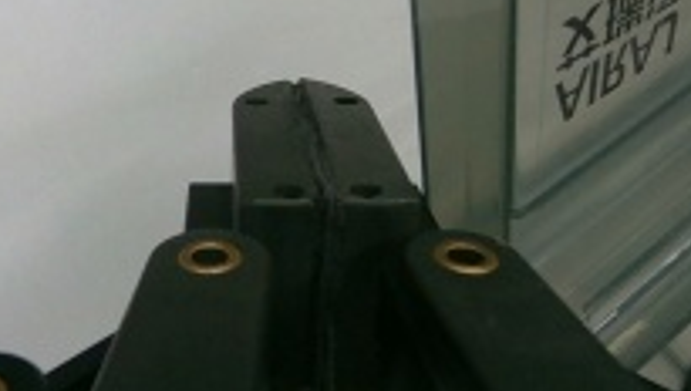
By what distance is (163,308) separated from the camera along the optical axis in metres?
0.068

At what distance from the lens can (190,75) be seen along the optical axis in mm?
152

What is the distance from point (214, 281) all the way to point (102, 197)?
0.072m

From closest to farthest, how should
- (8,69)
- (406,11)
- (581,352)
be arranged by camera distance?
(581,352), (8,69), (406,11)

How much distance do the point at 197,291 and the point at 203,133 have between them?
8.1 centimetres

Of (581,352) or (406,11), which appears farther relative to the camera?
(406,11)

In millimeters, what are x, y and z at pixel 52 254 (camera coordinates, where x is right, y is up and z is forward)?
(-54, -11, 128)

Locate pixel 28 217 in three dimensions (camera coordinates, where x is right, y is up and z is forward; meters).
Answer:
(-0.059, -0.004, 0.130)

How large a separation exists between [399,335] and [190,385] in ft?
0.094

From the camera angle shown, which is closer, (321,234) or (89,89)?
(321,234)

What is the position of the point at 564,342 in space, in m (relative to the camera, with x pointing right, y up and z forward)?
(0.019, -0.013, 0.068)

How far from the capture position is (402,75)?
0.540 feet

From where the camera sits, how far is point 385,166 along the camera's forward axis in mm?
93

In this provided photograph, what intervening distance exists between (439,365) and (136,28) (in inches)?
4.43

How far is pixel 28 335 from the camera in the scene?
0.396ft

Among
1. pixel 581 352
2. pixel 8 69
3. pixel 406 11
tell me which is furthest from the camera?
pixel 406 11

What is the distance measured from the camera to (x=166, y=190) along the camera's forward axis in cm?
13.9

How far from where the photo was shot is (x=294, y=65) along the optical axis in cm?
15.9

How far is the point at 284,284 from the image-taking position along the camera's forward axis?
8.6 centimetres

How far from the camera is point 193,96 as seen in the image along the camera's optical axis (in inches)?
5.90

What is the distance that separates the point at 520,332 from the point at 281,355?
0.030 metres

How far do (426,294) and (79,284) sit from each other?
78 millimetres

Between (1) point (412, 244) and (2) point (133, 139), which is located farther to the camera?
(2) point (133, 139)
